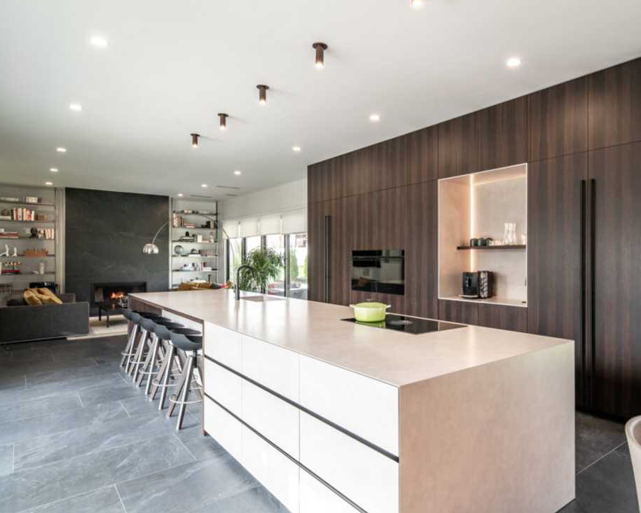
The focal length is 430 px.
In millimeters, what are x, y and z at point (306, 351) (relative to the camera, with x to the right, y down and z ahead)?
(-66, 441, 1995)

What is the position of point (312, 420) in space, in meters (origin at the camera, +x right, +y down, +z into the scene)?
(-0.04, 0.74, 1.95)

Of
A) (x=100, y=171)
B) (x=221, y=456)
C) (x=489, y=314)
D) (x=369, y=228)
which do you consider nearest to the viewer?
(x=221, y=456)

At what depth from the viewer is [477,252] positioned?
4.99 m

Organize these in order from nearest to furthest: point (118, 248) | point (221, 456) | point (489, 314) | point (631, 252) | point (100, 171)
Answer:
point (221, 456), point (631, 252), point (489, 314), point (100, 171), point (118, 248)

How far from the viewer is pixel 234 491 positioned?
237cm

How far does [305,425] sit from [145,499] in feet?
3.46

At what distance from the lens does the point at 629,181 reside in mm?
3292

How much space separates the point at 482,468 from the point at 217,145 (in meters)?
5.05

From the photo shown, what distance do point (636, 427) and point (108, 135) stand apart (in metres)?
5.65

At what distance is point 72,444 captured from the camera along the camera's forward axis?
296cm

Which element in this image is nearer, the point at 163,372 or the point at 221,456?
the point at 221,456

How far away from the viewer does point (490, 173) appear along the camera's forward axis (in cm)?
446

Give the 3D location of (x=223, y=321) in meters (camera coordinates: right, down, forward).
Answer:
(-0.67, 0.45, 2.95)

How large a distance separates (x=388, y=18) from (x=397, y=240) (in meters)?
2.96

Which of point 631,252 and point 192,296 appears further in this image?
point 192,296

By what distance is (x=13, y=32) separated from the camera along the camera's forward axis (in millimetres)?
2816

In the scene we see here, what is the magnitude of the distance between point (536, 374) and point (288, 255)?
697 cm

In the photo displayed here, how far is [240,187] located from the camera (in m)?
9.18

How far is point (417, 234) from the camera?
5.04 metres

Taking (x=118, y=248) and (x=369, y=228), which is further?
(x=118, y=248)

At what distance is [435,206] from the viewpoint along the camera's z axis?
482 centimetres

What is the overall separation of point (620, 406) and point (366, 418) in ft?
9.15
